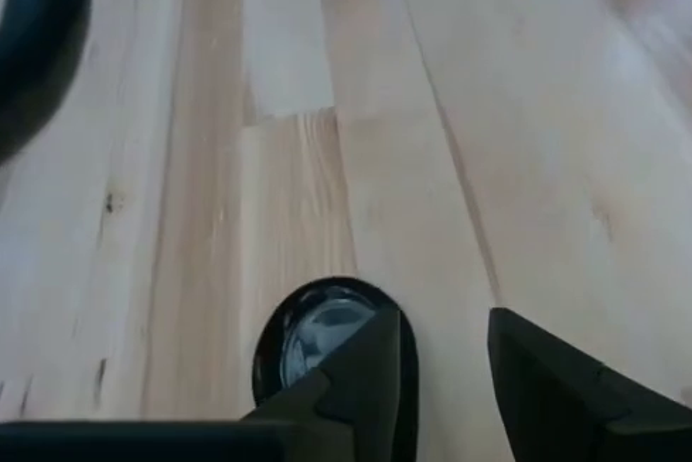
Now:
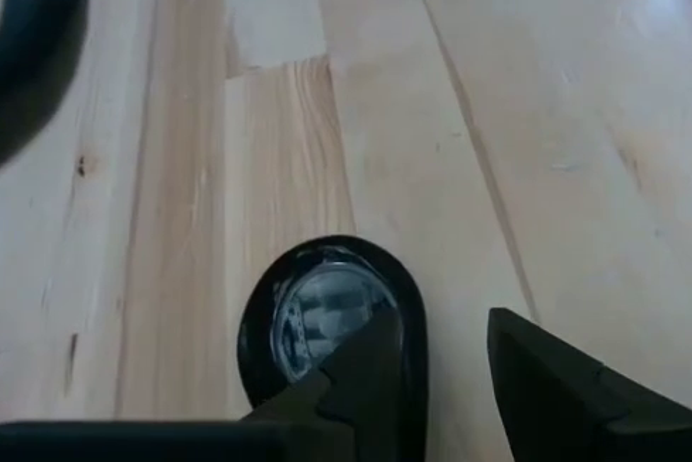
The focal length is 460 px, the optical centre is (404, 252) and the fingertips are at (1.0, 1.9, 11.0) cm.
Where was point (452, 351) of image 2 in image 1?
[439, 379]
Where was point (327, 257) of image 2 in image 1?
[331, 295]
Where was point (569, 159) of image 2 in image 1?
[548, 212]
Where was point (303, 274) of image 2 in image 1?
[309, 310]
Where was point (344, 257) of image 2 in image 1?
[346, 295]
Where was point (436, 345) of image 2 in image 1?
[426, 374]
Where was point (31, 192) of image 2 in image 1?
[63, 225]
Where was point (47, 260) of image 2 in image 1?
[77, 289]
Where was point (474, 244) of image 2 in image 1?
[461, 285]
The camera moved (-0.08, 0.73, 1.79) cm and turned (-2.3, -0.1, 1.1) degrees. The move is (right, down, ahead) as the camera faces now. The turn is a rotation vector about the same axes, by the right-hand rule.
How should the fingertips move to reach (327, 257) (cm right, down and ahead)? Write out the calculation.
Same point in image 1: (331, 295)
Lens distortion: small
With the camera's turn undone = (331, 295) rotated by (2.3, 0.1, -1.1) degrees = (333, 278)
Shift in y = 278 − 257 = 21 px
Pixels from centre = 278 − 252 = 26 px
Depth = (focal length × move down − pixels from centre × move ahead) / shift = (460 × 0.73 − 26 × 1.79) / 21 = (335.8 − 46.54) / 21 = 289.26 / 21 = 13.8 cm
Right of the camera = (x − centre x) × depth / focal length = (327 − 404) × 13.8 / 460 = -2.3 cm
Down from the camera = (y − centre y) × depth / focal length = (257 − 252) × 13.8 / 460 = 0.1 cm
Offset = (right, down, depth) − fingertips = (-2.3, 0.1, 13.8) − (1.0, 1.9, 11.0) = (-3.3, -1.8, 2.8) cm
Between the fingers? no
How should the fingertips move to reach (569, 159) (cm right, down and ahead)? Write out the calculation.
Same point in image 1: (548, 212)
Lens distortion: small
With the camera's turn undone = (548, 212) rotated by (2.3, 0.1, -1.1) degrees = (549, 191)
Shift in y = 191 − 159 = 32 px
Pixels from centre = 191 − 252 = -61 px
Depth = (focal length × move down − pixels from centre × move ahead) / shift = (460 × 0.73 − (-61) × 1.79) / 32 = (335.8 − (-109.19)) / 32 = 444.99 / 32 = 13.9 cm
Right of the camera = (x − centre x) × depth / focal length = (569 − 404) × 13.9 / 460 = 5.0 cm
Down from the camera = (y − centre y) × depth / focal length = (159 − 252) × 13.9 / 460 = -2.8 cm
Offset = (right, down, depth) − fingertips = (5.0, -2.8, 13.9) − (1.0, 1.9, 11.0) = (4.0, -4.7, 2.9) cm
Between the fingers? no
